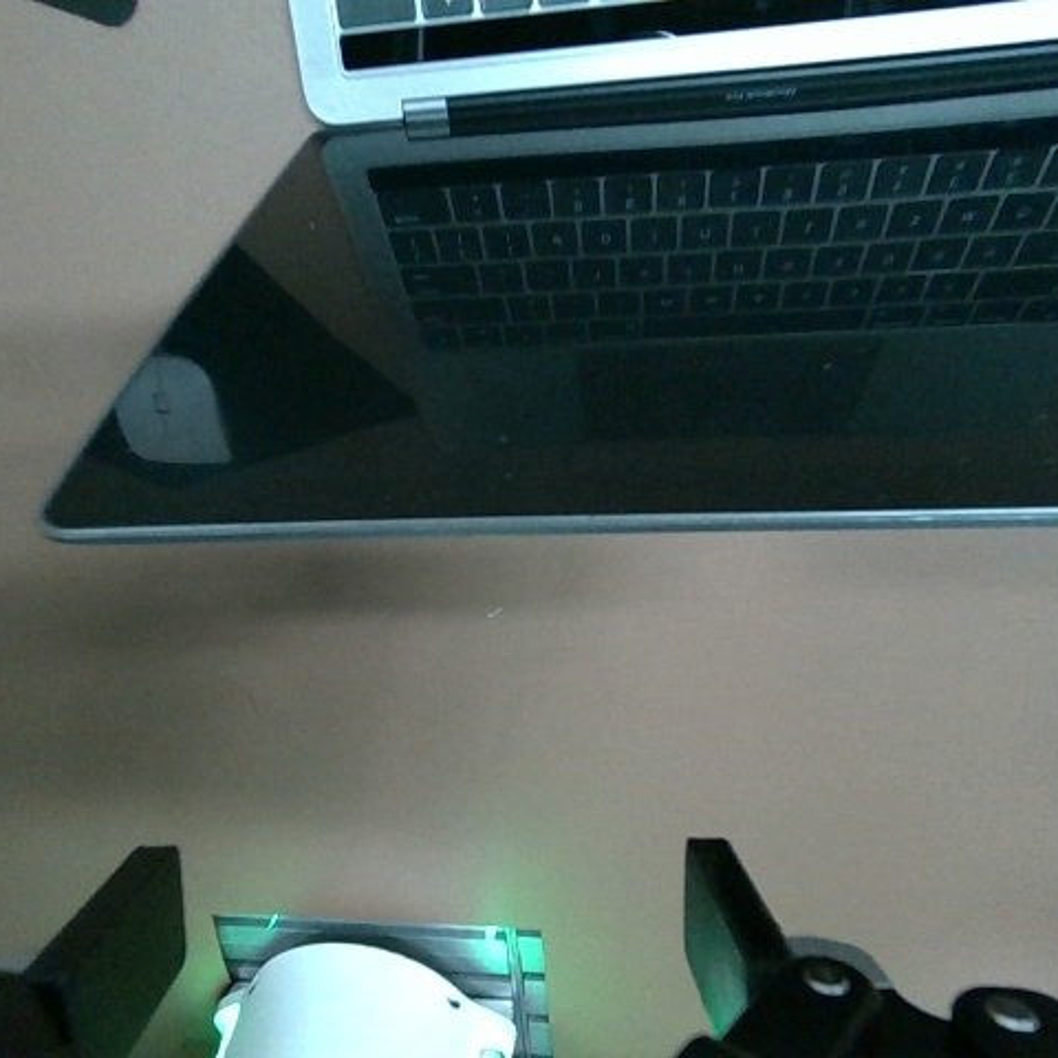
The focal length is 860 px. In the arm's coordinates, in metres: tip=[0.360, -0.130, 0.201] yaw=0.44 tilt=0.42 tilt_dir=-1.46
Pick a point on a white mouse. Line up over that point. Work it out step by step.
White mouse: at (325, 1001)
Going straight down, the gripper lands at: (537, 452)
Offset right in the image ≈ -0.110 m
Offset up in the image ≈ -0.314 m
Image right, in the arm's axes = (cos(yaw), sin(yaw)) = (cos(0.44), sin(0.44)) = (0.905, 0.426)
Image up, in the arm's axes = (-sin(yaw), cos(yaw)) = (-0.426, 0.905)
Move = offset right * image right + offset up * image up = -0.110 * (0.905, 0.426) + (-0.314) * (-0.426, 0.905) = (0.034, -0.331) m
Target = tip + move = (0.360, -0.130) + (0.034, -0.331) = (0.394, -0.461) m
Distance to move = sqrt(0.034^2 + (-0.331)^2) = 0.333 m
Lined up before the move (within 0.02 m)? 0.333 >= 0.02, so no
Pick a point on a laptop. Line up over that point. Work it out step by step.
Laptop: at (840, 314)
Going straight down, the gripper lands at: (537, 452)
Offset right in the image ≈ 0.073 m
Offset up in the image ≈ 0.092 m
Image right, in the arm's axes = (cos(yaw), sin(yaw)) = (cos(0.44), sin(0.44)) = (0.905, 0.426)
Image up, in the arm's axes = (-sin(yaw), cos(yaw)) = (-0.426, 0.905)
Move = offset right * image right + offset up * image up = 0.073 * (0.905, 0.426) + 0.092 * (-0.426, 0.905) = (0.027, 0.114) m
Target = tip + move = (0.360, -0.130) + (0.027, 0.114) = (0.387, -0.016) m
Distance to move = sqrt(0.027^2 + 0.114^2) = 0.117 m
Lined up before the move (within 0.02 m)? 0.117 >= 0.02, so no
